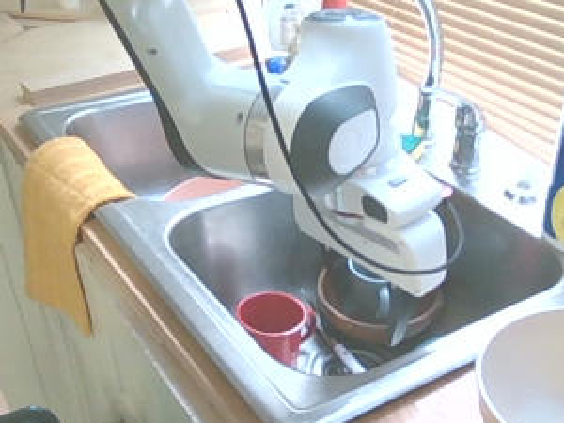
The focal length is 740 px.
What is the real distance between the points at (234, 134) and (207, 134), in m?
0.03
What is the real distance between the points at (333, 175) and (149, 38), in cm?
17.3
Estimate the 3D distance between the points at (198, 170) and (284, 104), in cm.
11.8
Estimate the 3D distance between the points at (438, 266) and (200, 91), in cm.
26.9
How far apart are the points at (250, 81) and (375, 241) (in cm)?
20.5
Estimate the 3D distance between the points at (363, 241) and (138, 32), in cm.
30.2
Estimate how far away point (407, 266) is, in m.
0.70
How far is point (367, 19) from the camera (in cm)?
60.6
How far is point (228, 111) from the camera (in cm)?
59.9
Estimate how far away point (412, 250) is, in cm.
67.4
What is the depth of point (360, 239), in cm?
74.5
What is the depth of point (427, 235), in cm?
67.8
